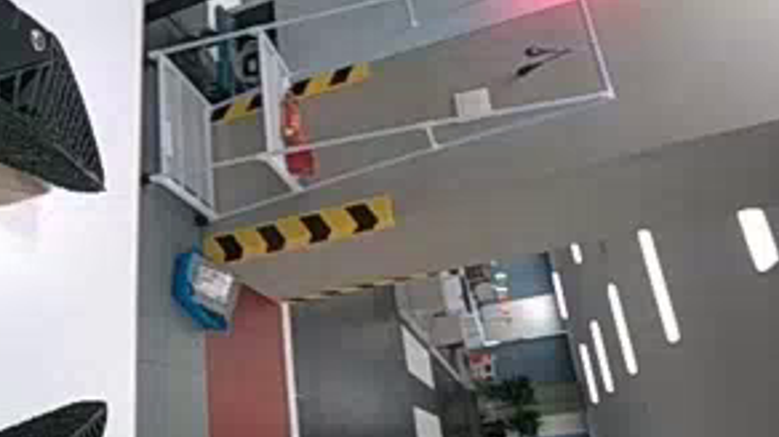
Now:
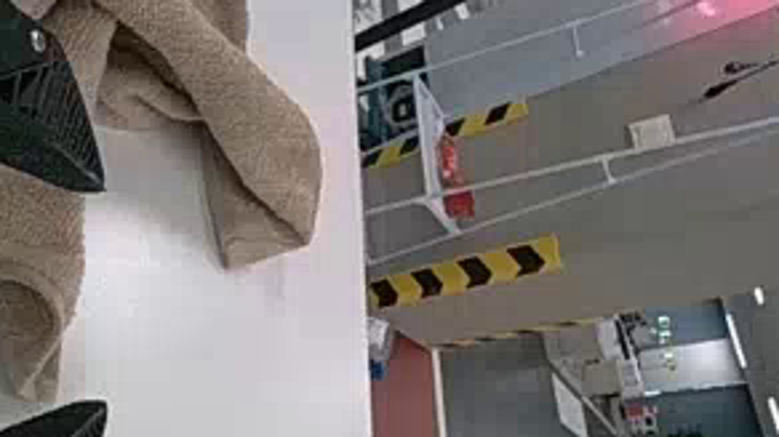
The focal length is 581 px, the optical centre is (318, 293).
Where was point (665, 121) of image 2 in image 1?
[484, 93]
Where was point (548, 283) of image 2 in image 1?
[383, 240]
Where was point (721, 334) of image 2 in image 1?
[548, 290]
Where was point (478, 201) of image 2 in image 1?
[318, 160]
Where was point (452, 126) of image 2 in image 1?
[298, 85]
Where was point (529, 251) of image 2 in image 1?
[365, 209]
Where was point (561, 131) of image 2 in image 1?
[396, 97]
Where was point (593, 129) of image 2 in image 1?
[424, 97]
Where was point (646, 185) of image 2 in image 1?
[466, 152]
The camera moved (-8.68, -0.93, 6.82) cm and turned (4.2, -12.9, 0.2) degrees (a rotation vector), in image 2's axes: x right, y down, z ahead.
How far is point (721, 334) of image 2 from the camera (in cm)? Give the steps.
In image 1: (548, 290)
Lens distortion: small
Without the rotation = (548, 290) rotated by (-4.2, 12.9, -0.2) degrees = (718, 334)
Shift in x = 718 - 721 = -3 px, too small to triangulate
Depth by eye: about 1218.5 cm
